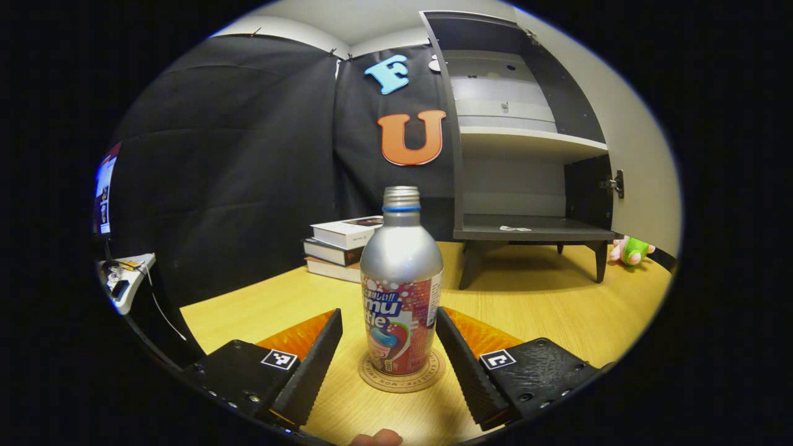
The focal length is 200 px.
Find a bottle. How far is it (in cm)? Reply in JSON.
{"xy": [401, 281], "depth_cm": 11.7}
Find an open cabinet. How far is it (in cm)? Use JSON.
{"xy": [527, 232], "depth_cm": 31.2}
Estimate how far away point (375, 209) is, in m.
0.883
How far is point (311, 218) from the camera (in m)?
0.831
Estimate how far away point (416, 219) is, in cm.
13.5
